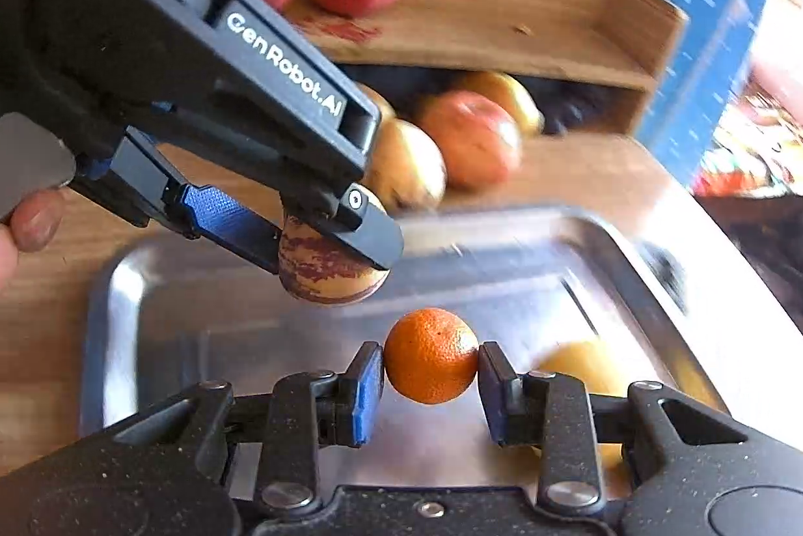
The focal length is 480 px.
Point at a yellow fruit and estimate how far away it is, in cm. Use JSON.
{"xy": [405, 172], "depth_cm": 26.3}
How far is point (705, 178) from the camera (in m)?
1.202
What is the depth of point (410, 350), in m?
0.128
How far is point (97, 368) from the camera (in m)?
0.161
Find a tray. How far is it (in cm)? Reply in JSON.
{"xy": [181, 312], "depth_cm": 20.6}
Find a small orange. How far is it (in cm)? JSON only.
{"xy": [430, 353], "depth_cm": 12.7}
